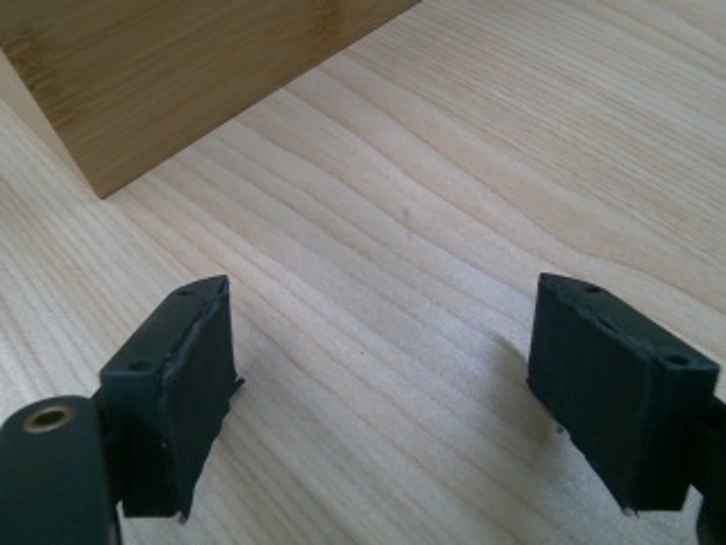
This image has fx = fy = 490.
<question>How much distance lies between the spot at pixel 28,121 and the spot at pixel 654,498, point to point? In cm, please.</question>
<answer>16.9 cm</answer>
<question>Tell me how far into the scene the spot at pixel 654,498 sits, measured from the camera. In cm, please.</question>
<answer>6.6 cm</answer>
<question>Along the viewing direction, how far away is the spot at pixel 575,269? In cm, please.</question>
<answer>12.1 cm</answer>
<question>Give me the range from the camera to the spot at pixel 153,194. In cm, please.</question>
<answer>12.8 cm</answer>
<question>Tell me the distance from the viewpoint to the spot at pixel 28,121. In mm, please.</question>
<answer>137 mm</answer>
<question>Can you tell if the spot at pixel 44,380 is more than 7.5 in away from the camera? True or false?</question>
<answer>false</answer>
